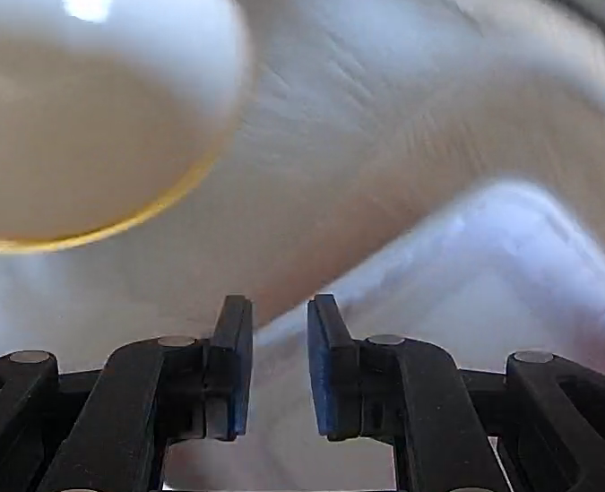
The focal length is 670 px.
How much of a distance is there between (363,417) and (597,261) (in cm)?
17.6

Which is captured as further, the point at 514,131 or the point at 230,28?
the point at 514,131

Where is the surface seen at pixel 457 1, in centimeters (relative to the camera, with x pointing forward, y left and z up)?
(30.9, -7.8, 12.0)

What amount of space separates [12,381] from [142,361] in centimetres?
1.9

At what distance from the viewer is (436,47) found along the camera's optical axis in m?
0.316

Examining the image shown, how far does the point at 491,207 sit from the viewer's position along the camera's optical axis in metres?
0.255

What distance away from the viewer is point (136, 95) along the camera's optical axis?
282 mm

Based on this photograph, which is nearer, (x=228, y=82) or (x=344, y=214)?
(x=228, y=82)

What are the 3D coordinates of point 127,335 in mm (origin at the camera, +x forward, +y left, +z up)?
(251, 67, -36)

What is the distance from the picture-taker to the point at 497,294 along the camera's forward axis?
0.265m

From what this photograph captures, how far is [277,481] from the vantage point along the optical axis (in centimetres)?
22.6

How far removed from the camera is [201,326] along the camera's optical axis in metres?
0.257

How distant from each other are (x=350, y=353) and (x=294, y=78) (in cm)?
22.0

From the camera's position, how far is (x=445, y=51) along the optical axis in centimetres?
31.5

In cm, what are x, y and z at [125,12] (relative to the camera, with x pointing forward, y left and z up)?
(25.2, 7.2, 9.3)

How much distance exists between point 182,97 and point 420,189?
111 mm

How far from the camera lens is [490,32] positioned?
1.012 ft

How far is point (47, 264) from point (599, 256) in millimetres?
220

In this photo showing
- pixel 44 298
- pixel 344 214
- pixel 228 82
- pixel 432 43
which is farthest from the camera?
pixel 432 43

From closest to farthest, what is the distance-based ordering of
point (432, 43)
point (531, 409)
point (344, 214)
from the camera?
point (531, 409) → point (344, 214) → point (432, 43)

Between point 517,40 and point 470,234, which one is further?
point 517,40

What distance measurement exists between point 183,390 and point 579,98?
280mm

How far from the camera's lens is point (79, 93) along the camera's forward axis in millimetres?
285
